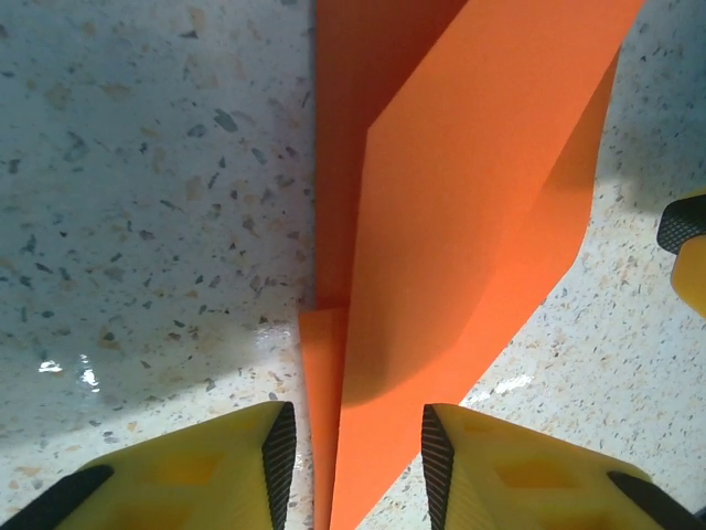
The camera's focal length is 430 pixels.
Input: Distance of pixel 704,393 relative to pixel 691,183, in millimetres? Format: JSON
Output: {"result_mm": 134}
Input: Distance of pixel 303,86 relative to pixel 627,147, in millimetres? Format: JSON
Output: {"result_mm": 109}
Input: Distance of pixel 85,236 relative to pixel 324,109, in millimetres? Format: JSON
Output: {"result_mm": 54}
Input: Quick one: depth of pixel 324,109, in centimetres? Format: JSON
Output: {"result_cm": 9.2}
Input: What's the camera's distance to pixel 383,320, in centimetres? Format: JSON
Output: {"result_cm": 11.1}
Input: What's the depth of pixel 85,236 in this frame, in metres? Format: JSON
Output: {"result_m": 0.082}
